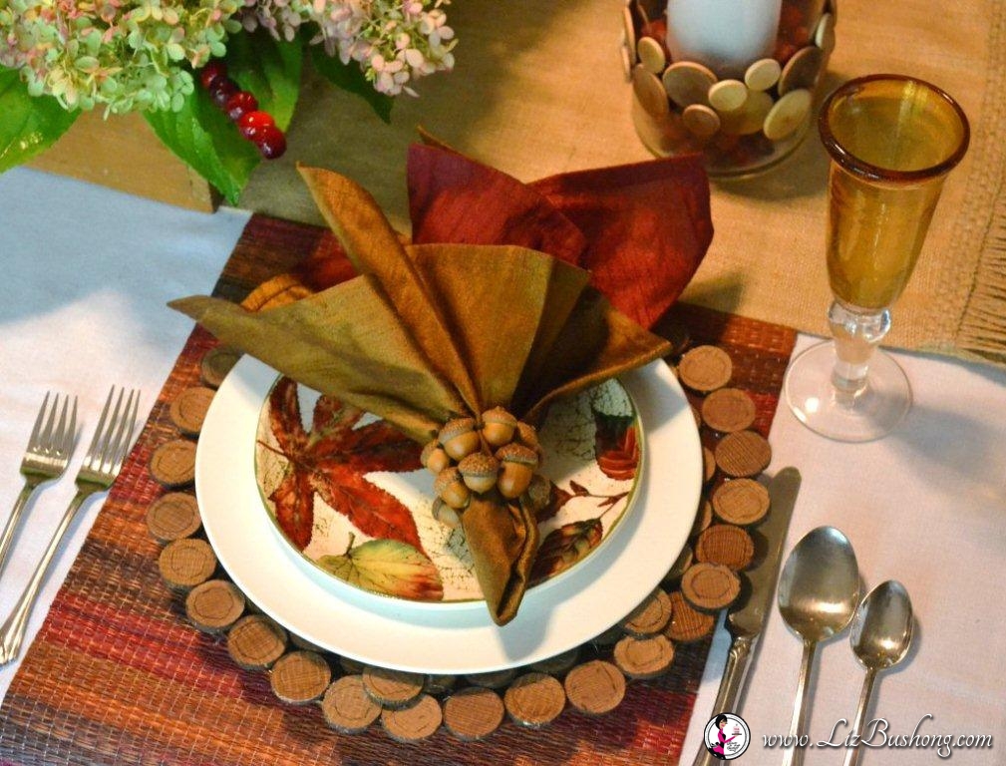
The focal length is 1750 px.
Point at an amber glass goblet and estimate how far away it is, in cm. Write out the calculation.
Position in the image: (872, 243)
Opposite edges: (839, 437), (902, 78)
Apparent size = sqrt((902 - 839)^2 + (437 - 78)^2) = 364 px
True size ≈ 18.5 cm
Distance from the camera = focal length * true size / apparent size = 1750 * 18.5 / 364 = 88.9 cm
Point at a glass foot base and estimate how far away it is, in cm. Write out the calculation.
Position in the image: (842, 406)
Opposite edges: (783, 385), (909, 407)
Apparent size = sqrt((909 - 783)^2 + (407 - 385)^2) = 128 px
True size ≈ 7.2 cm
Distance from the camera = focal length * true size / apparent size = 1750 * 7.2 / 128 = 98.4 cm
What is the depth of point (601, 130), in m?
1.14
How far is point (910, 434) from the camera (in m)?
0.97
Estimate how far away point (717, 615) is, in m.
0.88
